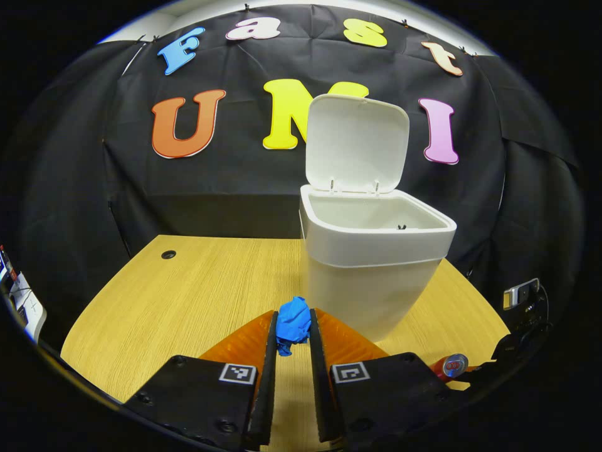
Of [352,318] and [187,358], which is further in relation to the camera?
[352,318]

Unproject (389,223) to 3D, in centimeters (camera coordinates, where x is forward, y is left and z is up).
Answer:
(34.8, -16.4, 0.6)

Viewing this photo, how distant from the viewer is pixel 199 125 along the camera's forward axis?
51.4 centimetres

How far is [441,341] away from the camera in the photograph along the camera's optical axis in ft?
0.903

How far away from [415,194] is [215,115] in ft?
2.385

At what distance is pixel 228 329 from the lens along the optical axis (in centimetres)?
32.4

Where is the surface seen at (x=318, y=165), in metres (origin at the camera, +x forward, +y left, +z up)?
(0.315, -0.029, 0.113)

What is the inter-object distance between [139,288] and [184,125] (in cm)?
58.0

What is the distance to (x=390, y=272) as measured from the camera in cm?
20.5

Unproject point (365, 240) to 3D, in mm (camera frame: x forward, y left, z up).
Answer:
(175, -58, -15)

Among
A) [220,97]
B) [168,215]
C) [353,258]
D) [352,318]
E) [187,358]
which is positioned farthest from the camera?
[168,215]

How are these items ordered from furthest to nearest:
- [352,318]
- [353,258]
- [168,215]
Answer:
1. [168,215]
2. [352,318]
3. [353,258]

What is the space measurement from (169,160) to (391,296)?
2.393 feet

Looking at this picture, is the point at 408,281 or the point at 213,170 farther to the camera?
the point at 213,170

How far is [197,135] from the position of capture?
52.3 cm

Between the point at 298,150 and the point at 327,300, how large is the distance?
496mm

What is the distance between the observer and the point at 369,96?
489 millimetres

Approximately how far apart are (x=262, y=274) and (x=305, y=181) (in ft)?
1.086

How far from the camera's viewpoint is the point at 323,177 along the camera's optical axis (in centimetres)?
32.8

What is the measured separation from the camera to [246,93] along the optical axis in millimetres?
493

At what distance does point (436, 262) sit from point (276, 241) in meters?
0.517

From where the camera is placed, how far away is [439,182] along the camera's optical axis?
58.4 centimetres

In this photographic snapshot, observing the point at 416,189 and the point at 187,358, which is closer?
the point at 187,358
